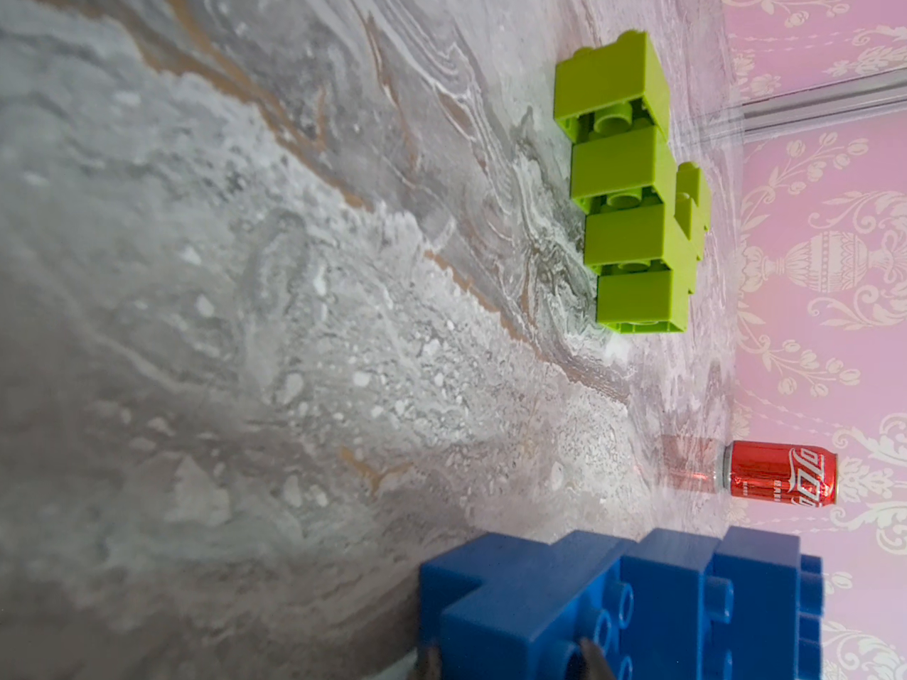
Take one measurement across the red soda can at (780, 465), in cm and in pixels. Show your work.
Real size ≈ 6.3 cm
Opposite edges: (776, 501), (783, 444)
Apparent size = √((783 - 776)² + (501 - 444)²) = 57 px
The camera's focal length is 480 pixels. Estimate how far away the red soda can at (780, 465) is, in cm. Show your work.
Depth = focal length · real size / apparent size = 480 · 6.3 / 57 = 53.1 cm
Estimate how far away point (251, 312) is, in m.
0.077
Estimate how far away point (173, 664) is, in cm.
6.9
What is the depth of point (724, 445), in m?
0.594
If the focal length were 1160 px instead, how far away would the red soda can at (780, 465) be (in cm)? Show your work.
Depth = focal length · real size / apparent size = 1160 · 6.3 / 57 = 128.2 cm
